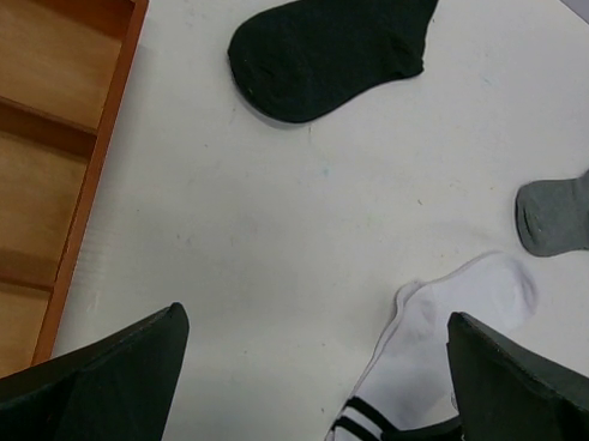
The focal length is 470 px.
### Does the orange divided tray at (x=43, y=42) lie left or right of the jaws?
left

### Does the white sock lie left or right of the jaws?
right

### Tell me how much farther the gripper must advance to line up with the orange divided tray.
19.8 centimeters

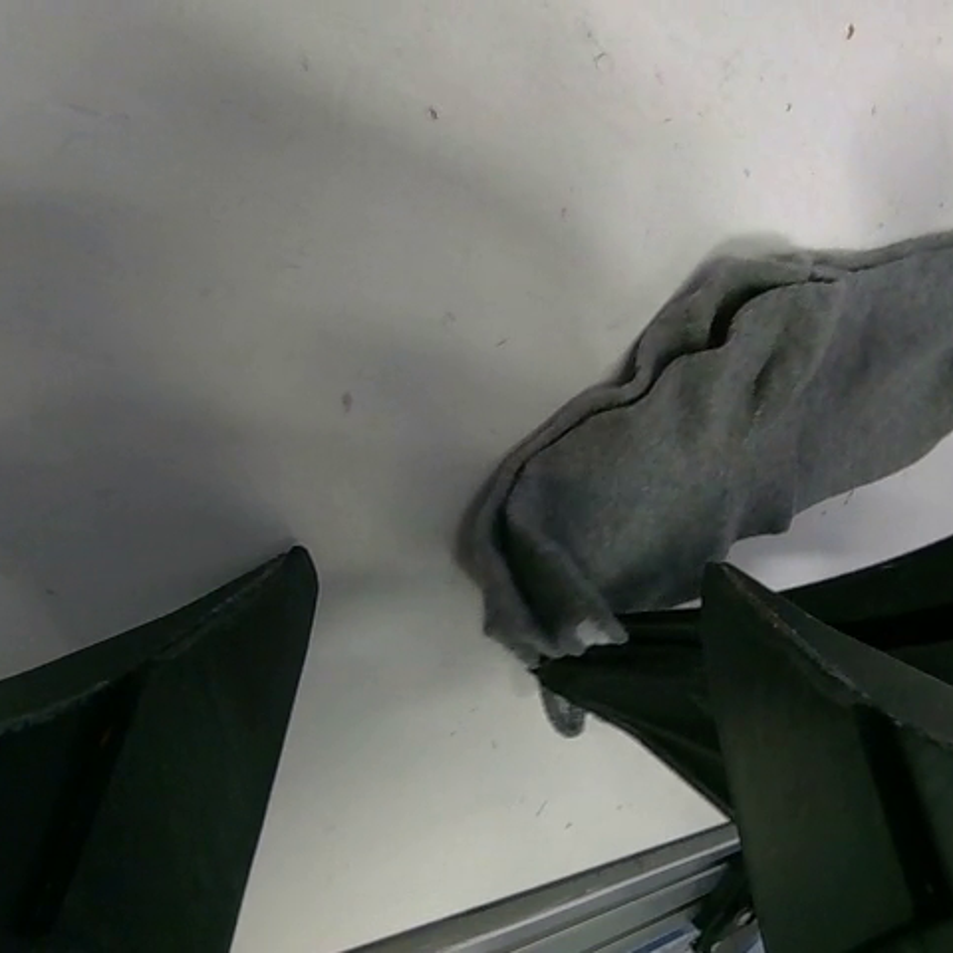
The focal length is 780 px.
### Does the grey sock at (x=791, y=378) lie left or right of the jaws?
right

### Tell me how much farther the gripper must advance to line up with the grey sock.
7.3 centimeters

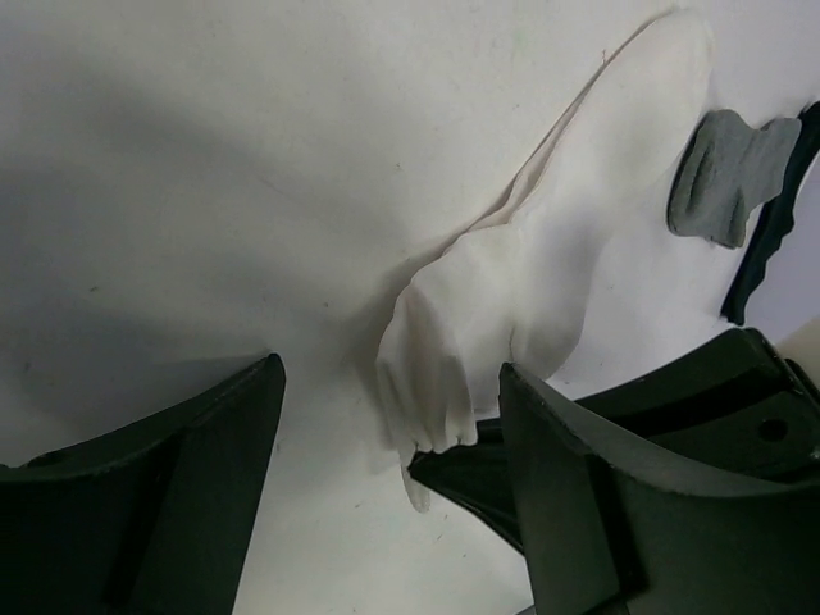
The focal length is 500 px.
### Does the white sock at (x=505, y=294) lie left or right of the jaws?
right

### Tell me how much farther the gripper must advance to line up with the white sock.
6.9 centimeters

